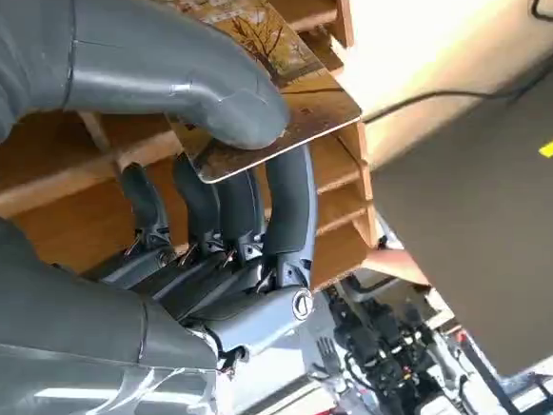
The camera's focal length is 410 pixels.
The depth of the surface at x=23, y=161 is 17.6 cm.
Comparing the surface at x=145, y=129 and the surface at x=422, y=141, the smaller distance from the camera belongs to the surface at x=145, y=129.
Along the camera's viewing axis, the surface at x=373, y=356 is 210.6 cm out.
